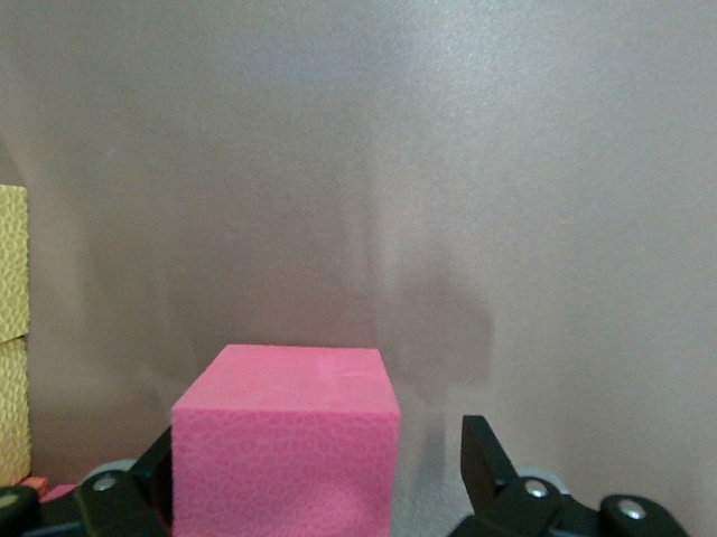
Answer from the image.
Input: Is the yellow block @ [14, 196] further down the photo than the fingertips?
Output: No.
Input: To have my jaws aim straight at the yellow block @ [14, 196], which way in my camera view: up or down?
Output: Up.
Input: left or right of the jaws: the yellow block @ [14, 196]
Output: Left.
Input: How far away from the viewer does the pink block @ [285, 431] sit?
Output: Around 4.4 in.
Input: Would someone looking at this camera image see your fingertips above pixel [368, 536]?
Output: Yes.
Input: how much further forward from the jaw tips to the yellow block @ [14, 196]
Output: Around 0.3 in.
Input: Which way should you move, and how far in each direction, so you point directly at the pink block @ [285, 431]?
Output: 0.4 in to the left / 1.0 in up.
